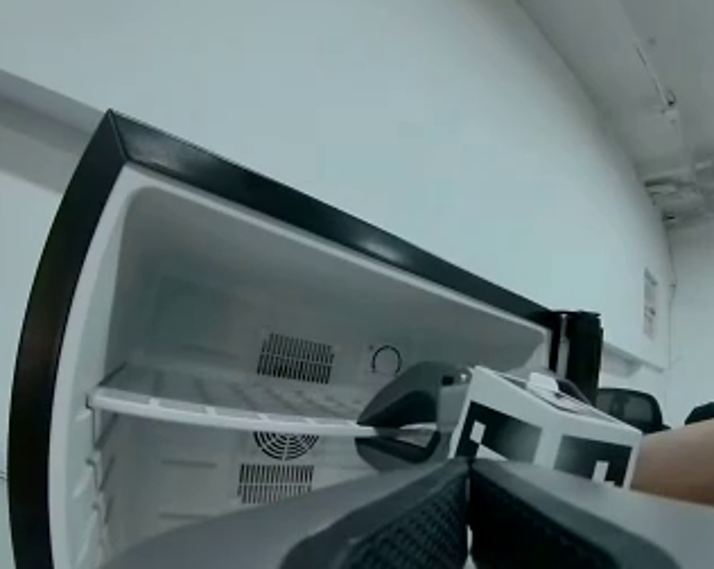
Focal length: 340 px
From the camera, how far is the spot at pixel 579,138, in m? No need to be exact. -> 1.5 m
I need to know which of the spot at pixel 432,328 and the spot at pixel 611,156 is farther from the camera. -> The spot at pixel 611,156
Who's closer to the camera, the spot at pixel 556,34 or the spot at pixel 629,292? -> The spot at pixel 556,34
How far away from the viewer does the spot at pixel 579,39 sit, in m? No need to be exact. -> 1.4 m
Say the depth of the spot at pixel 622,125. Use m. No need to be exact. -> 1.7 m
